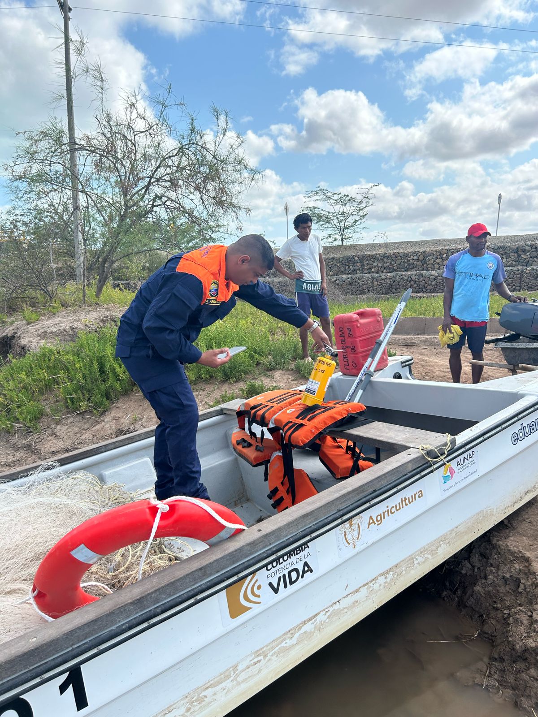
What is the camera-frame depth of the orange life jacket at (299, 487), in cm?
268.2
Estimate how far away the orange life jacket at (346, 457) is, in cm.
255.3
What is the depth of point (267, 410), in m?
2.824
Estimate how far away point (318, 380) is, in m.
2.734
